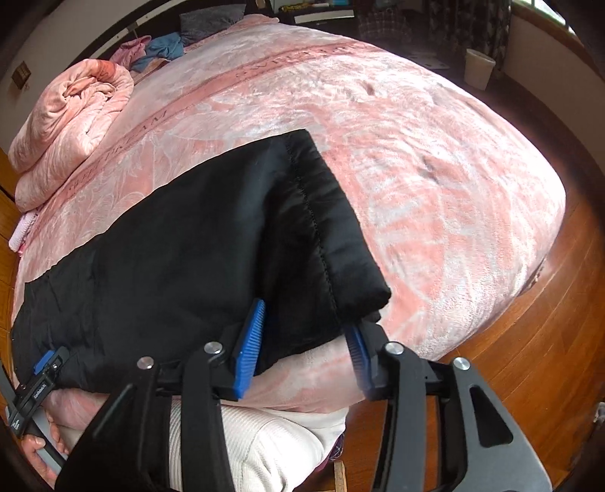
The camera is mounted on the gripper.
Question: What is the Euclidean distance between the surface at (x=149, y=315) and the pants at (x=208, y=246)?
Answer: As the crow flies, the surface at (x=149, y=315) to the pants at (x=208, y=246) is 0.069m.

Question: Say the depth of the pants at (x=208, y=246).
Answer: The pants at (x=208, y=246) sits 0.151m from the camera.

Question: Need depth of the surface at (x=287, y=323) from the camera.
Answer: From the viewpoint of this photo, the surface at (x=287, y=323) is 0.118m away.

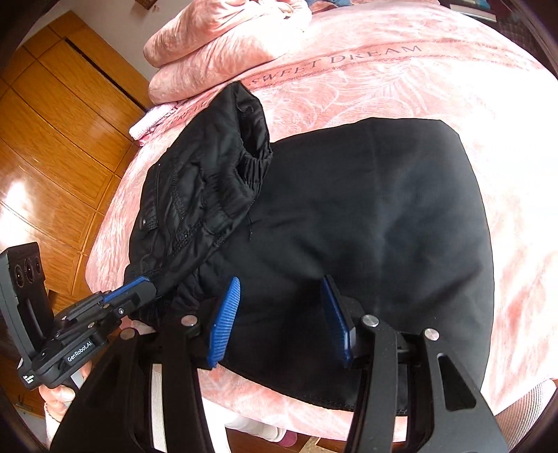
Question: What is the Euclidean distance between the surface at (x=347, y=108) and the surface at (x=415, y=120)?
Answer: As the crow flies, the surface at (x=347, y=108) to the surface at (x=415, y=120) is 0.142m.

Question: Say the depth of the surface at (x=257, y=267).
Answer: The surface at (x=257, y=267) sits 0.145m from the camera.

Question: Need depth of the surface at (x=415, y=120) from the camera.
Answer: From the viewpoint of this photo, the surface at (x=415, y=120) is 0.130m away.

